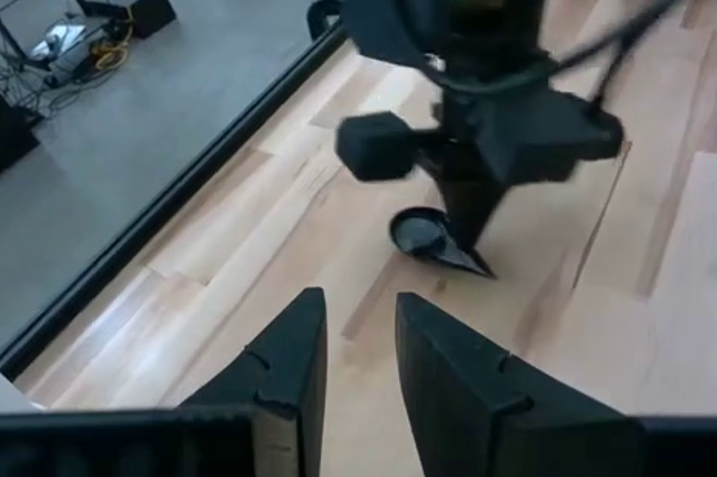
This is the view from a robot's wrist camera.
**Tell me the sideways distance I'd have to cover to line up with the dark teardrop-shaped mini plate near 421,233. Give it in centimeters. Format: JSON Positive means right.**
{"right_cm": 6.9}

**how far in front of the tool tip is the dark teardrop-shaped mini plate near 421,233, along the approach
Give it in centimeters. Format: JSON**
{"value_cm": 26.9}

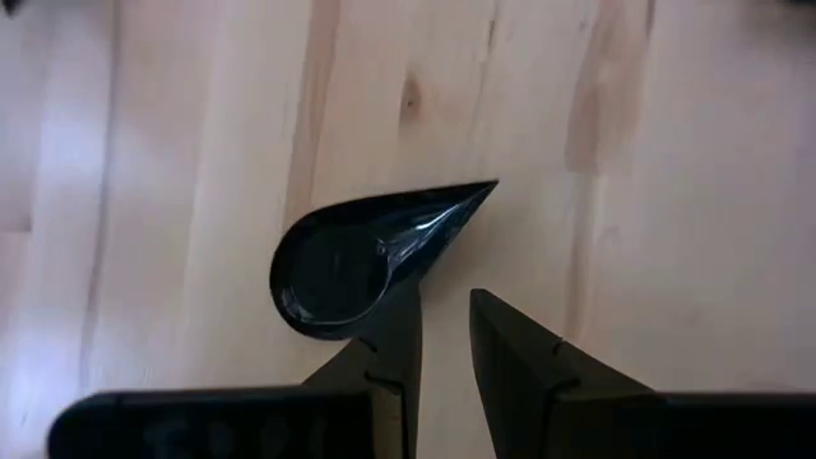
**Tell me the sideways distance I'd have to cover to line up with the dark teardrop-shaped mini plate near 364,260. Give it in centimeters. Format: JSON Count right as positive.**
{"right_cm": -2.7}

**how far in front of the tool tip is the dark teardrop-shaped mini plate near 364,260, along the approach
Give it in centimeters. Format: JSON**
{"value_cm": 3.8}

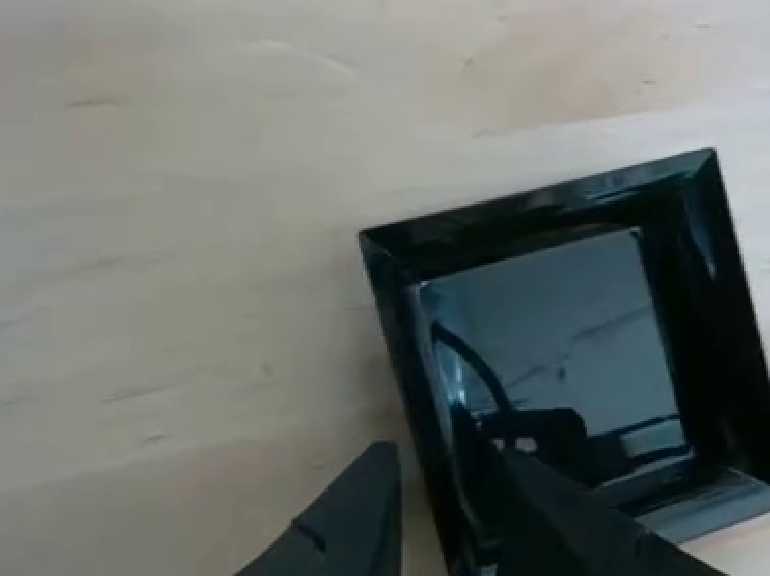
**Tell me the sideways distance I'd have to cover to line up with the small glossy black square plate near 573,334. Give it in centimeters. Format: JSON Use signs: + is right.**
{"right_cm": 2.0}

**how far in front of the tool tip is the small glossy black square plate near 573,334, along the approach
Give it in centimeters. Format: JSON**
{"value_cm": 1.3}

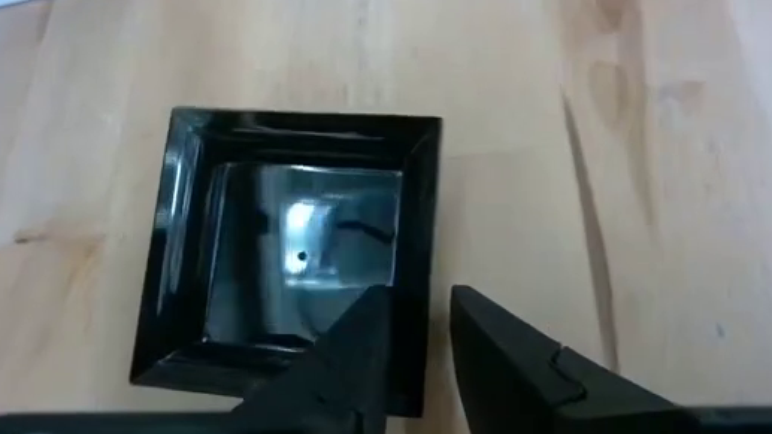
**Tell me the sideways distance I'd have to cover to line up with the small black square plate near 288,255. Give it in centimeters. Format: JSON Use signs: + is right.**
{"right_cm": -3.3}

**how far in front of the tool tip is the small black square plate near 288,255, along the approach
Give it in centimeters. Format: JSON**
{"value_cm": 1.0}

